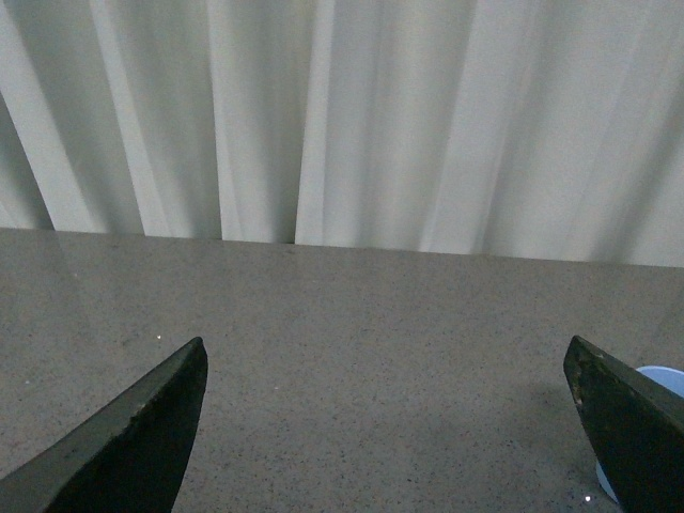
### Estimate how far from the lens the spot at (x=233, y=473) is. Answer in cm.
Approximately 36.3 cm.

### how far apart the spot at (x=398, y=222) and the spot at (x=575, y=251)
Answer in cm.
Looks like 29.2 cm.

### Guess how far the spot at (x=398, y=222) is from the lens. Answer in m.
Somewhere near 0.708 m.

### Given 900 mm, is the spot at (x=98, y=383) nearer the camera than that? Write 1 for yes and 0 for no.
1

